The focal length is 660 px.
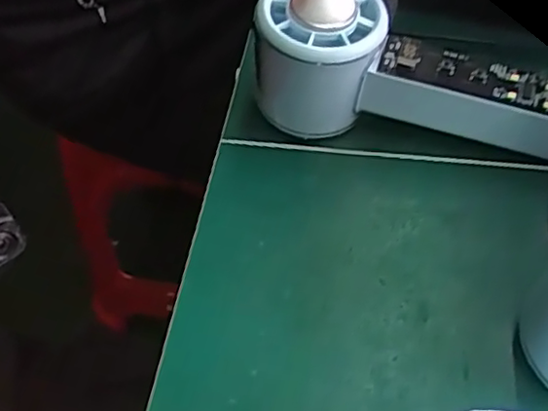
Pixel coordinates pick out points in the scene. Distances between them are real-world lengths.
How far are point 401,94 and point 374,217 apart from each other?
0.058m

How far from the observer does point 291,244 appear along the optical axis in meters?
0.290

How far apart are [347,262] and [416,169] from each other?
0.063 meters

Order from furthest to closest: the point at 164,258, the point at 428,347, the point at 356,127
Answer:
the point at 164,258 > the point at 356,127 > the point at 428,347

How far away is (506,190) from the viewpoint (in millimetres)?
304

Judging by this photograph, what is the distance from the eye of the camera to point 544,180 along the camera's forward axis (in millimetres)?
306

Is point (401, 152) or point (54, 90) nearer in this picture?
point (401, 152)

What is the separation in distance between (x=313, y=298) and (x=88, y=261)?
71.9 cm

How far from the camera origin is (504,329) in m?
0.267

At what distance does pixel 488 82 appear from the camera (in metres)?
0.302

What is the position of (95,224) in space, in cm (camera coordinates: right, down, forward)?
(-23.7, 2.5, 88.8)

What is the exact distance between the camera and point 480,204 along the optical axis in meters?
0.303

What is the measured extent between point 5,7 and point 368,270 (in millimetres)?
405

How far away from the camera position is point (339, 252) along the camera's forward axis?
0.287 m

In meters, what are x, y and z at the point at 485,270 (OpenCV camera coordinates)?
(0.091, 0.028, 0.283)

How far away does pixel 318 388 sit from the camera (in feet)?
0.845

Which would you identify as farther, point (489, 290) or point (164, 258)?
point (164, 258)

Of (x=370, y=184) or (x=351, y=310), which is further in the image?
(x=370, y=184)

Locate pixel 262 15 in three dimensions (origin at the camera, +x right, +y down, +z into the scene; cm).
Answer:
(-0.5, -8.2, 28.7)

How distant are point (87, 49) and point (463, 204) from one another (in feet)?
1.245

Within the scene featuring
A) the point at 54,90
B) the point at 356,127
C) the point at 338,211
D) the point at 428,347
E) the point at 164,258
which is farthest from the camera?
the point at 164,258

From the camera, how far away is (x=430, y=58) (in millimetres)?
303

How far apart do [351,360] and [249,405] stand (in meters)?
0.044
